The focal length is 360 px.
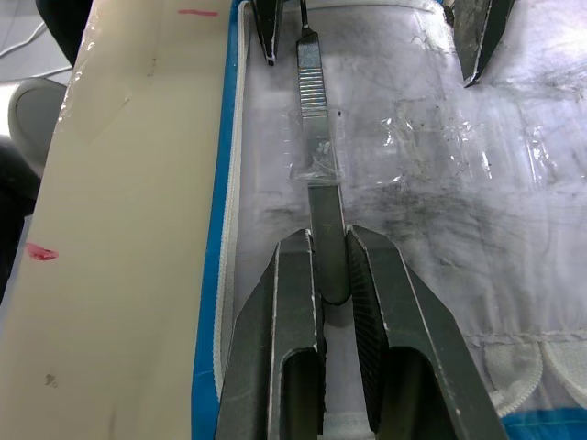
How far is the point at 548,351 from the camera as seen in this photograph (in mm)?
91

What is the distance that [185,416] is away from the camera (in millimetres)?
87

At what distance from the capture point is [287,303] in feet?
0.216

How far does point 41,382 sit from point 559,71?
7.45 inches

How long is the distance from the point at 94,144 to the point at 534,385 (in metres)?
0.148

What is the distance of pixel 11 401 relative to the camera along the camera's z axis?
88mm

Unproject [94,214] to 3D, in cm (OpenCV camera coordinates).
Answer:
(-6.1, 0.0, 11.0)

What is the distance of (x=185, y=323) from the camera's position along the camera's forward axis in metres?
0.096

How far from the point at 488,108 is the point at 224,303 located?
10.9cm

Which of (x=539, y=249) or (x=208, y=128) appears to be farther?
(x=208, y=128)

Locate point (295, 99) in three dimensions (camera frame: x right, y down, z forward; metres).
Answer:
(0.001, -0.040, 0.123)

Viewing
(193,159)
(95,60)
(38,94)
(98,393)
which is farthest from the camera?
(38,94)

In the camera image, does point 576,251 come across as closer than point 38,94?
Yes

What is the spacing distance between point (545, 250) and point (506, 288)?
0.017 m

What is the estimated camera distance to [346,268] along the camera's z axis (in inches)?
3.85

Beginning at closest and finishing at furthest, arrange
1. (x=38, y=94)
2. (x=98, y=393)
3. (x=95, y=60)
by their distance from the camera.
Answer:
(x=98, y=393) → (x=95, y=60) → (x=38, y=94)

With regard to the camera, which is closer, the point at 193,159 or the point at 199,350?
the point at 199,350

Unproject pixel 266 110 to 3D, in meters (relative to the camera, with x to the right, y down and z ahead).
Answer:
(-0.009, -0.035, 0.121)

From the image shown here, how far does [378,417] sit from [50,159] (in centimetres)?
12.3

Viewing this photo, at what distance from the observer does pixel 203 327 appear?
0.093 metres

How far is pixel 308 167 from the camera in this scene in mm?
112

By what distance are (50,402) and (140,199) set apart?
0.059 metres

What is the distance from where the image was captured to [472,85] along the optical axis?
127mm
